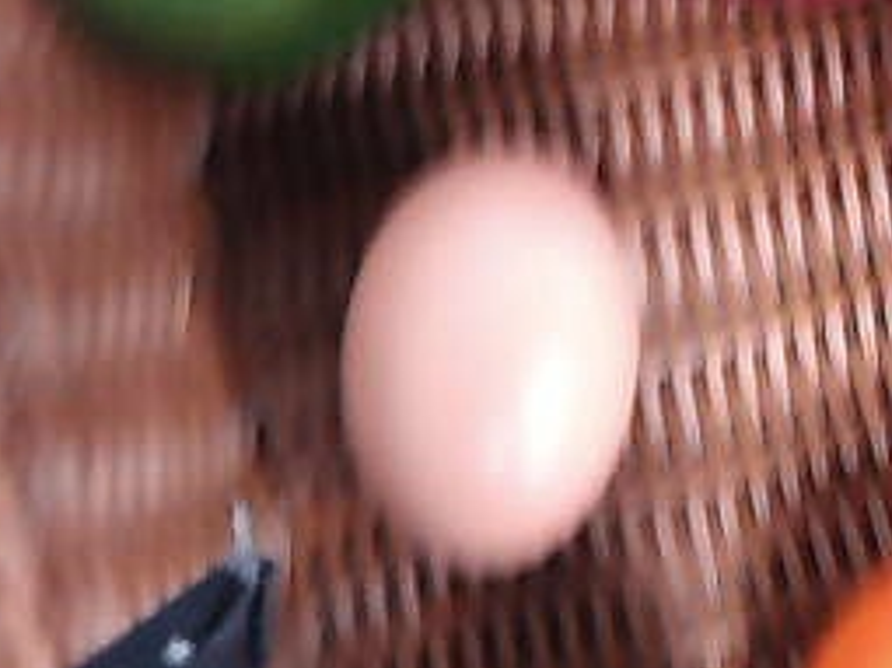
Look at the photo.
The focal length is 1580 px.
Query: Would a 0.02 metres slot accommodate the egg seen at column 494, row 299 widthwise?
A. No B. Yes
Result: A
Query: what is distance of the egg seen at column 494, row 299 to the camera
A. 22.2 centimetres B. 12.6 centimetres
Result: A
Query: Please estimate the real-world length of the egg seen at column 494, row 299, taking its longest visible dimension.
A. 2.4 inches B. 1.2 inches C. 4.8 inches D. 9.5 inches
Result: A
